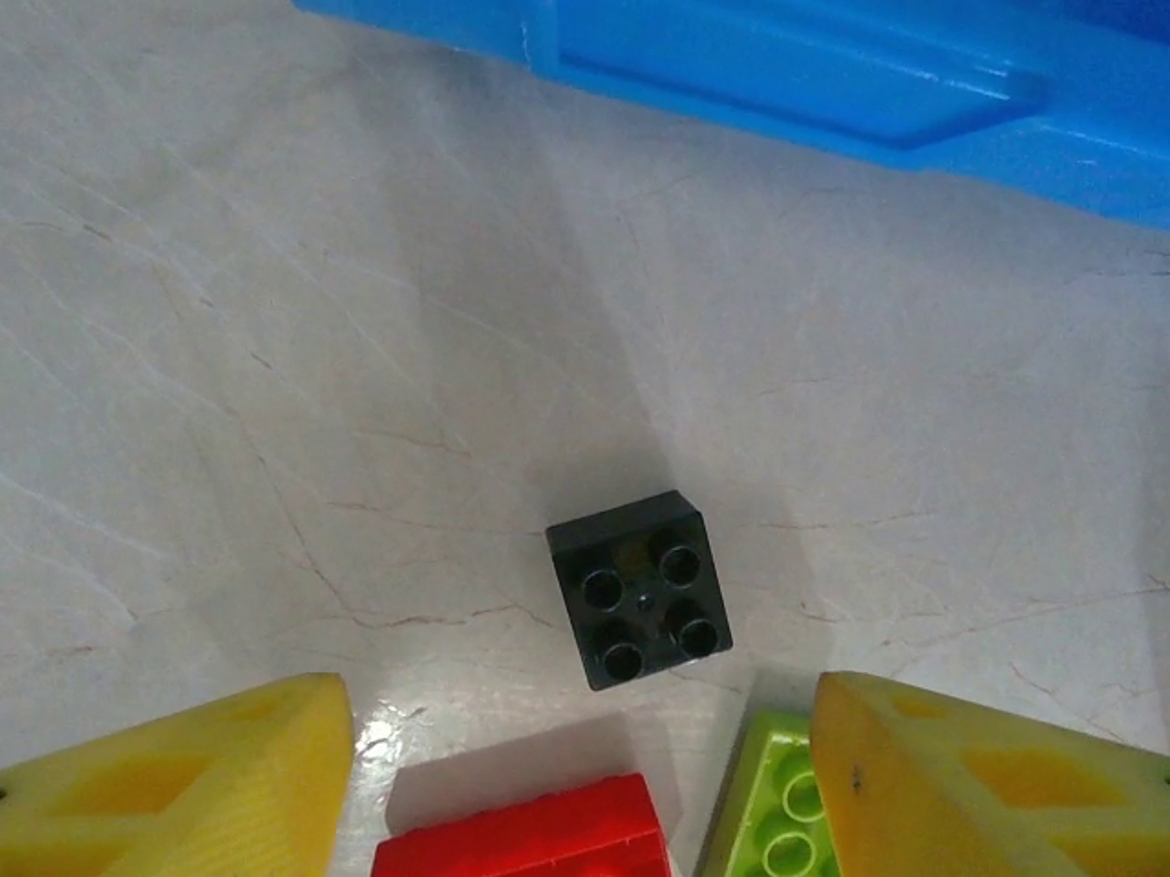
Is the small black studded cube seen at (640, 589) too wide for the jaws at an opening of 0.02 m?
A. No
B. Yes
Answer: B
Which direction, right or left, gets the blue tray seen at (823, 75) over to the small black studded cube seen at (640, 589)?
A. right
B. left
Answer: B
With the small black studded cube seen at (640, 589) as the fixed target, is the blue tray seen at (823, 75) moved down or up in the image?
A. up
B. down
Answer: B
